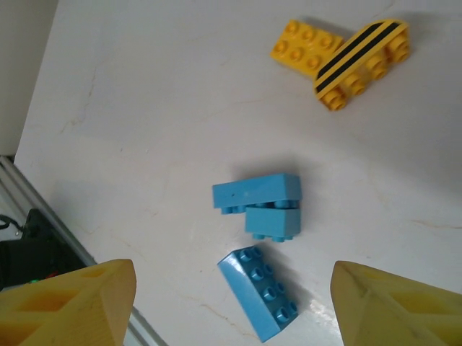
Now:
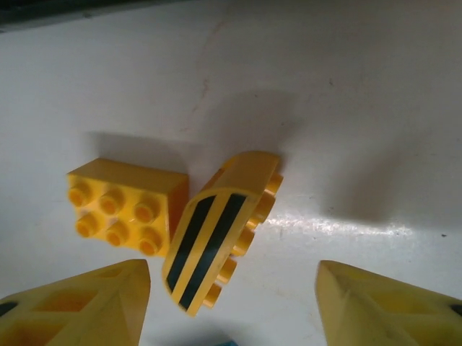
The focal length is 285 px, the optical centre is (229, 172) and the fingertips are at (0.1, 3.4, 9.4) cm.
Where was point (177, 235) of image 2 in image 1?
[344, 45]
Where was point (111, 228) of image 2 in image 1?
[295, 48]
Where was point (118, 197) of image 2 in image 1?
[313, 33]
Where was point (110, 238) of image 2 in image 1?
[291, 54]
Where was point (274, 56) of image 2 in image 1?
out of view
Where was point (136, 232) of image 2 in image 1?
[309, 56]
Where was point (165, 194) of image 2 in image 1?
[341, 37]
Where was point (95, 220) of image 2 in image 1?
[288, 45]
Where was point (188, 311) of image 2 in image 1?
[319, 92]
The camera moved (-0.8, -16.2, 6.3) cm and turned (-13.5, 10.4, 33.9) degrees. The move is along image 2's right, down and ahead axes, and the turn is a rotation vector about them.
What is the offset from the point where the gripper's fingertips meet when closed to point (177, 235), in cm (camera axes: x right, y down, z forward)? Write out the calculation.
Match in image 1: (344, 45)
Lens distortion: small
Without the rotation = (344, 45) rotated by (13.5, -10.4, -33.9) degrees = (183, -73)
Disparity in y = -73 − 235 = -308 px
Pixels from centre = -73 − 172 = -245 px
Depth = (focal length × move down − pixels from centre × move ahead) ÷ disparity = (285 × (-16.2) − (-245) × 6.3) ÷ (-308) = (-4617 − (-1543.5)) ÷ (-308) = -3073.5 ÷ (-308) = 10.0 cm
Right of the camera = (x − centre x) × depth ÷ focal length = (177 − 229) × 10.0 ÷ 285 = -1.8 cm
Down from the camera = (y − centre y) × depth ÷ focal length = (235 − 172) × 10.0 ÷ 285 = 2.2 cm
From the fingertips = (right, down, depth) − fingertips = (-1.8, 2.2, 10.0) − (0.1, 3.4, 9.4) = (-1.9, -1.2, 0.6) cm
Is that point where the fingertips would close? maybe
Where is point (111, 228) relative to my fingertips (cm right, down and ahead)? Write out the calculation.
Match in image 1: (295, 48)
Lens distortion: small
Without the rotation = (295, 48) rotated by (13.5, -10.4, -33.9) degrees = (138, -42)
Disparity in y = -42 − 228 = -270 px
Pixels from centre = -42 − 172 = -214 px
Depth = (focal length × move down − pixels from centre × move ahead) ÷ disparity = (285 × (-16.2) − (-214) × 6.3) ÷ (-270) = (-4617 − (-1348.2)) ÷ (-270) = -3268.8 ÷ (-270) = 12.1 cm
Right of the camera = (x − centre x) × depth ÷ focal length = (111 − 229) × 12.1 ÷ 285 = -5.0 cm
Down from the camera = (y − centre y) × depth ÷ focal length = (228 − 172) × 12.1 ÷ 285 = 2.4 cm
From the fingertips = (right, down, depth) − fingertips = (-5.0, 2.4, 12.1) − (0.1, 3.4, 9.4) = (-5.1, -1.0, 2.7) cm
Is that point where the fingertips would close? no
